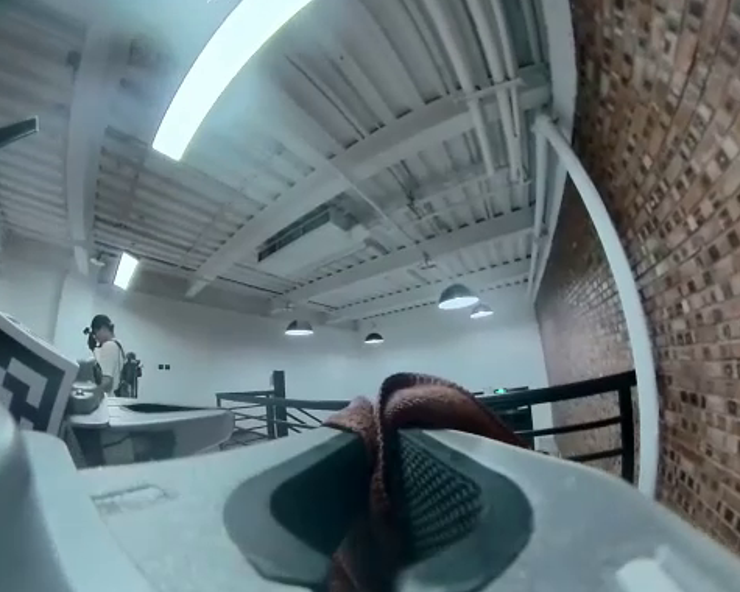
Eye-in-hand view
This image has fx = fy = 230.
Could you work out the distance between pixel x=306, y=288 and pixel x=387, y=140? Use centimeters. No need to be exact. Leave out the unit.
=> 356
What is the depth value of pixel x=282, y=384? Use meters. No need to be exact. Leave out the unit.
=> 3.96
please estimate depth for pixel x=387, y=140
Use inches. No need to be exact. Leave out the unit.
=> 64
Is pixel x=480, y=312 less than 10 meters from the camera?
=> Yes
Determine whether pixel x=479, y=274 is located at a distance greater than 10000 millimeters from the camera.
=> No
